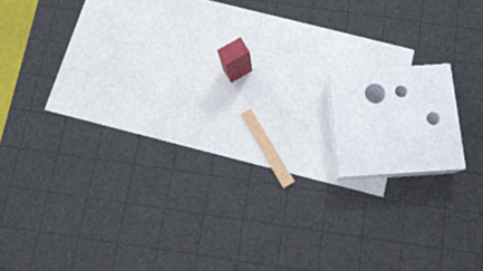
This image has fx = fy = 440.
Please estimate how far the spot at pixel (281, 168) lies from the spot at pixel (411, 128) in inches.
7.6 inches
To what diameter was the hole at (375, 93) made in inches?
1.2 inches
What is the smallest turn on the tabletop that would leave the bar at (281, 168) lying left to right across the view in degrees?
61 deg
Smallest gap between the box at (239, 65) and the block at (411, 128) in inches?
4.5 inches
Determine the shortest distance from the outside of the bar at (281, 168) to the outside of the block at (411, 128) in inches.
2.4 inches
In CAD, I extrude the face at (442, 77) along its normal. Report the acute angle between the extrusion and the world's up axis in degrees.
0 deg
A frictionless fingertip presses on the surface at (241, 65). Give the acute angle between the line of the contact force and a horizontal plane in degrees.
0 deg
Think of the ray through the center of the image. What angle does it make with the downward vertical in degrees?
13 deg
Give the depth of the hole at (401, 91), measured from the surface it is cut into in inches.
1.2 inches
